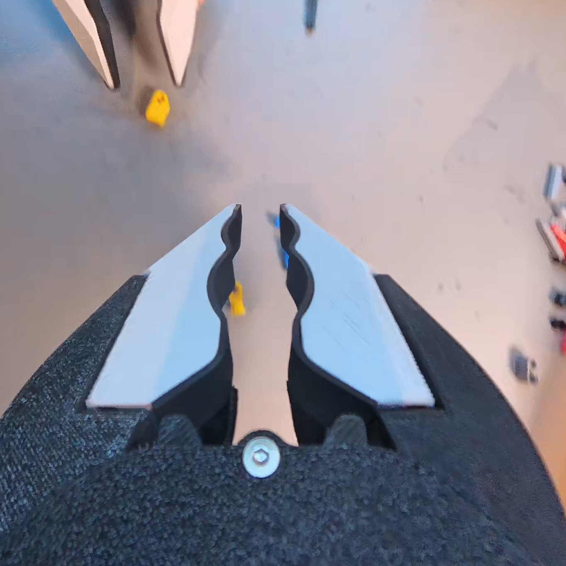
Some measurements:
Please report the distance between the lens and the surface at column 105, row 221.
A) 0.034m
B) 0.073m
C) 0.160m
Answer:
C) 0.160m
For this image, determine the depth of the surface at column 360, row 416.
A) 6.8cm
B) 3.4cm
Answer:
A) 6.8cm
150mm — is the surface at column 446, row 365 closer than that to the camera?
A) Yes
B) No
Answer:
A) Yes
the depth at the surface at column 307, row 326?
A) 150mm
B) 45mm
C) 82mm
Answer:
C) 82mm
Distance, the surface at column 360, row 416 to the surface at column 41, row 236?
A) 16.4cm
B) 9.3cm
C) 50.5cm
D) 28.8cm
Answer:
A) 16.4cm
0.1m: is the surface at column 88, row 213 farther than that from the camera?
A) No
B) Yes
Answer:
B) Yes
